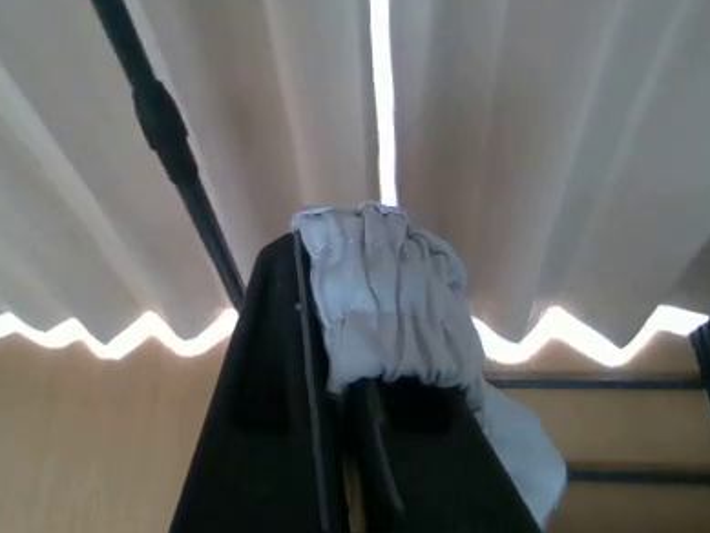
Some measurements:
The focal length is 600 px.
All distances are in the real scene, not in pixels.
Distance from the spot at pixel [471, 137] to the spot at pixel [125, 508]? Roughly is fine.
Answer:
37 inches
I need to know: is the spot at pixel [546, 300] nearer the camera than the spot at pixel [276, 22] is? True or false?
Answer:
False
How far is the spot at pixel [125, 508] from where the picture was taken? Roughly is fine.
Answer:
43 inches
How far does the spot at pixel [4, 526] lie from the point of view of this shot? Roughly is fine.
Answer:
43 inches
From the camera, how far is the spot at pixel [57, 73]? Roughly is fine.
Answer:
25 inches
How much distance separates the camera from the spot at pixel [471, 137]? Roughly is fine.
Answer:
28 inches
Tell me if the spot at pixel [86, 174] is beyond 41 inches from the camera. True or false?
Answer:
False
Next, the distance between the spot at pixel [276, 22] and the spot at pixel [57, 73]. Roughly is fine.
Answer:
10 inches
